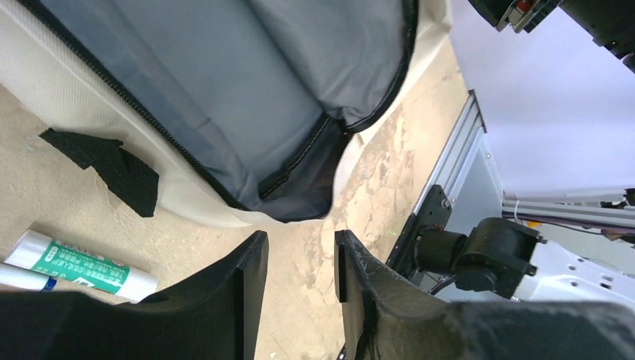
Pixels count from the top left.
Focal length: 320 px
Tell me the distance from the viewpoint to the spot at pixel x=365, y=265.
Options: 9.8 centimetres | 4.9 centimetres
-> 9.8 centimetres
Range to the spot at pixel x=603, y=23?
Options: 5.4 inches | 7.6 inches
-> 7.6 inches
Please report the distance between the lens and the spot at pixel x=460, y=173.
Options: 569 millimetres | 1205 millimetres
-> 569 millimetres
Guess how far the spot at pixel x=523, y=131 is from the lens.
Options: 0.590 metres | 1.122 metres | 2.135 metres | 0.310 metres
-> 0.590 metres
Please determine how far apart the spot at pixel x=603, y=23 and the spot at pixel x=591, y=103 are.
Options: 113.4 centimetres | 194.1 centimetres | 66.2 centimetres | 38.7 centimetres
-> 38.7 centimetres
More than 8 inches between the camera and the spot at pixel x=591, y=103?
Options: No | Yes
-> Yes
